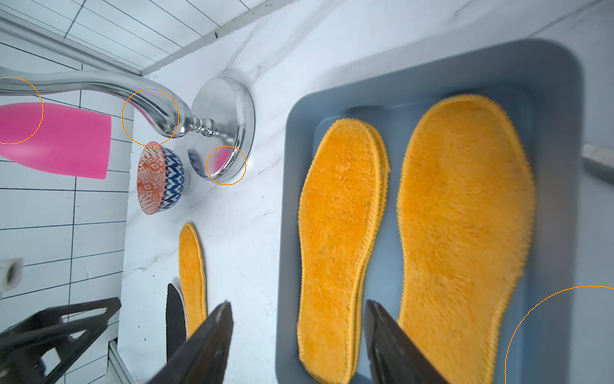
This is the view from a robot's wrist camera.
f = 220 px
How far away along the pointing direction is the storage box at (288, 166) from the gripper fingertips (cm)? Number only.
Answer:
14.5
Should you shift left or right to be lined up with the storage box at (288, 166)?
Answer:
left
